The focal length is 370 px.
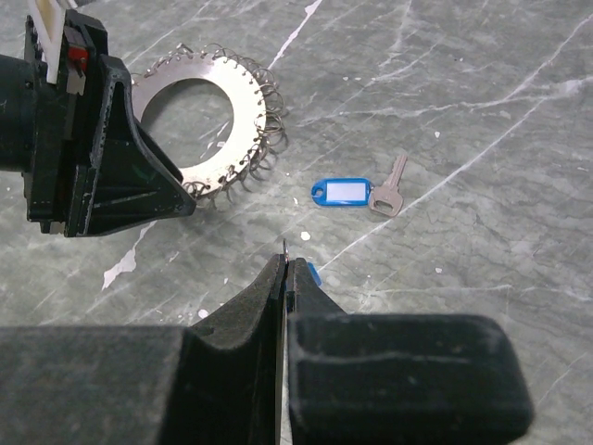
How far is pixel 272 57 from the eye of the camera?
337 mm

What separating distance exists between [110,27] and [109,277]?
0.274m

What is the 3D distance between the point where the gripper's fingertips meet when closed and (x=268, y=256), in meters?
0.128

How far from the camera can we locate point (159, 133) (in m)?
0.329

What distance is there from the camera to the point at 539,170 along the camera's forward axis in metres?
0.264

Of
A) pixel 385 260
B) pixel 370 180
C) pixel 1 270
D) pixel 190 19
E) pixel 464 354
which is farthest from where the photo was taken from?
pixel 190 19

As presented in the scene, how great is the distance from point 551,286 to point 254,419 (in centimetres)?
24.7

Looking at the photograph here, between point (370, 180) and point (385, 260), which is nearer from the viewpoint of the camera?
point (385, 260)

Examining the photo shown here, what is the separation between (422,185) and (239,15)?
0.251 m

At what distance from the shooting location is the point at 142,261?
29.0 cm

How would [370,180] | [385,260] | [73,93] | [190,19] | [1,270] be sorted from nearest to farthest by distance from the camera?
[73,93] → [385,260] → [370,180] → [1,270] → [190,19]

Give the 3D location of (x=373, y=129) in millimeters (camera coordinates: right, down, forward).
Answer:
(57, -74, 296)

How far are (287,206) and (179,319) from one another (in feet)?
0.386

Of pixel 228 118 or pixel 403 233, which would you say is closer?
pixel 403 233

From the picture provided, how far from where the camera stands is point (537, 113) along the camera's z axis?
279 millimetres

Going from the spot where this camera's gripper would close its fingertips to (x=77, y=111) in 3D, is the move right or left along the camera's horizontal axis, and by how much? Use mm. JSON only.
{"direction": "left", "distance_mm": 105}

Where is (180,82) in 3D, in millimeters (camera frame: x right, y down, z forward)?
(-117, -130, 343)

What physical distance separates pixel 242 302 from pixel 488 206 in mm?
227

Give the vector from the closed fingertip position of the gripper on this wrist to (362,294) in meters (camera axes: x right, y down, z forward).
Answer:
(0.045, 0.035, 0.106)

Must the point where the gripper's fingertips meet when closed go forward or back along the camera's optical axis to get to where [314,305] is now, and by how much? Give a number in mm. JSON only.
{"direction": "back", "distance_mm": 58}

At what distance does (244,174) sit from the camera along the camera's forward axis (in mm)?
301

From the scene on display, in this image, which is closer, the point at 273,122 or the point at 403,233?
the point at 403,233

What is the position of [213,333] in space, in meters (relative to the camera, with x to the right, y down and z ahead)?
(-0.017, 0.021, 0.067)

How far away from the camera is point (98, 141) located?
17.9 centimetres

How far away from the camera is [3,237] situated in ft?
1.049

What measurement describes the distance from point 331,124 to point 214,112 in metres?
0.107

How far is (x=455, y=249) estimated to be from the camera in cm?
25.5
